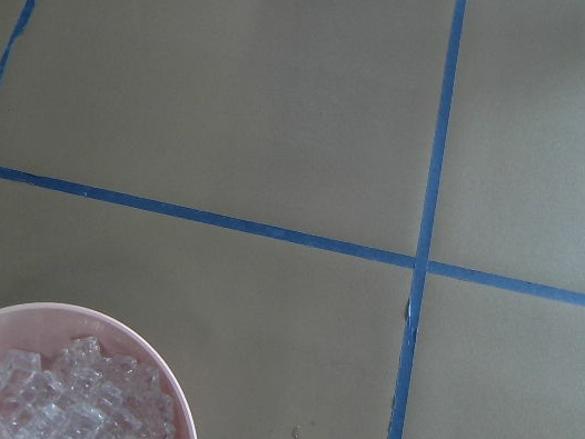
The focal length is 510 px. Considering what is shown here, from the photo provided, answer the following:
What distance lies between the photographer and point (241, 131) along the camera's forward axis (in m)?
0.455

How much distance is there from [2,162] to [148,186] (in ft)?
0.427

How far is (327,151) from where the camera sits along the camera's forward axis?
17.87 inches

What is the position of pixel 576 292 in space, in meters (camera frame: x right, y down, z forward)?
(0.233, 0.060, 0.433)

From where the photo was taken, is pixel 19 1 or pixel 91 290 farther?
pixel 19 1

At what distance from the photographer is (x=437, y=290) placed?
42.9cm

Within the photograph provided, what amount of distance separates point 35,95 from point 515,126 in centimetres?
43.5

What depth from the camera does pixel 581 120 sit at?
0.471 m

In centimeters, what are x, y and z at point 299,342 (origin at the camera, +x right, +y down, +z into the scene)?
(0.6, 9.8, 41.4)

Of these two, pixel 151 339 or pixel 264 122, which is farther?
pixel 264 122

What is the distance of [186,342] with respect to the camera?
410 millimetres

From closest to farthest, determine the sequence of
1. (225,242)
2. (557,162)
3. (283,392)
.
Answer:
(283,392)
(225,242)
(557,162)

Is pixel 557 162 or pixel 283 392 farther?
pixel 557 162

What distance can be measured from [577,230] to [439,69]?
185 mm

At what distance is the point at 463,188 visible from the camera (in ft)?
1.478

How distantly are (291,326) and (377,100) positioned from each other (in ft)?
0.707

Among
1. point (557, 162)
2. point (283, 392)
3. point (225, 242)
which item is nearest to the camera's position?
point (283, 392)

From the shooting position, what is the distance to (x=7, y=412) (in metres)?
0.361

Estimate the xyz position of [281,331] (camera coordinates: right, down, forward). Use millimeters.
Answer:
(-9, 90, 415)

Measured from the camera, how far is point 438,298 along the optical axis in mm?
427

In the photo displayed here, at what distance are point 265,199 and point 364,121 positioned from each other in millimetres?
115

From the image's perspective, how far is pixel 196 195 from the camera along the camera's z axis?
17.30 inches

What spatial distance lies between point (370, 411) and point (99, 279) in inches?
9.45
